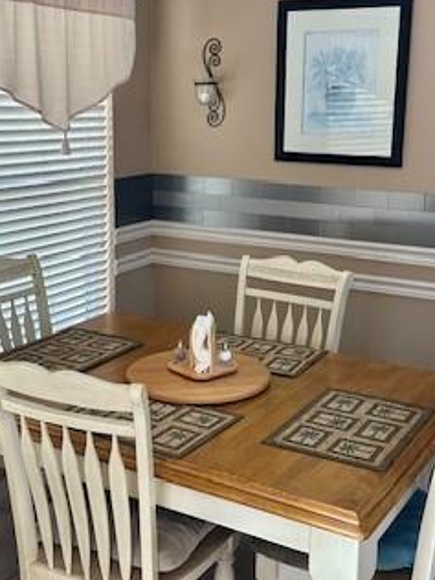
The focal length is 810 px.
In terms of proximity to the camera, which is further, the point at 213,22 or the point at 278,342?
the point at 213,22

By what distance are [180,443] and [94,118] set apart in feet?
6.75

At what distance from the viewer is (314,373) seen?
2611 mm

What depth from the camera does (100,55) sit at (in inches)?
137

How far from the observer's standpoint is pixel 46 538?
7.03 ft

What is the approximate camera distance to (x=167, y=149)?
161 inches

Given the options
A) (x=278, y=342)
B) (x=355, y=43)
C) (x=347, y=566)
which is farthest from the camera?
(x=355, y=43)

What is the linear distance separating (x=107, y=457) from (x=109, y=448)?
0.02 metres

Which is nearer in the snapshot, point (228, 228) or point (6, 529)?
point (6, 529)

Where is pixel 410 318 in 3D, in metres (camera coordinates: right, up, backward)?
(0.86, -0.12, -3.59)

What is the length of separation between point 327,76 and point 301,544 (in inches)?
89.9

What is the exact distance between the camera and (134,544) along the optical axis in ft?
7.02

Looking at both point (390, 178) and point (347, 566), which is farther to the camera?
point (390, 178)

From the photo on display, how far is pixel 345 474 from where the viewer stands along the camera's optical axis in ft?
6.36

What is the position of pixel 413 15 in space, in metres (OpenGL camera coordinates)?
(0.82, 1.15, -3.32)

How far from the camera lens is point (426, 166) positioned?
3.41m

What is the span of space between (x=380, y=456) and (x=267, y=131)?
83.3 inches

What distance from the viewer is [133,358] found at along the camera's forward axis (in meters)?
2.74

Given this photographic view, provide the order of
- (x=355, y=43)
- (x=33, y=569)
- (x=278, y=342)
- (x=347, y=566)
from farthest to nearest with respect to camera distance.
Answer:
(x=355, y=43), (x=278, y=342), (x=33, y=569), (x=347, y=566)

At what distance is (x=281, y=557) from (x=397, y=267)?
173 cm

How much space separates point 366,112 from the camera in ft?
11.5

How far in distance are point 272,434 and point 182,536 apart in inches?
14.5

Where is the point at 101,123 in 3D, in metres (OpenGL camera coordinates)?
(-0.54, 0.78, -3.74)
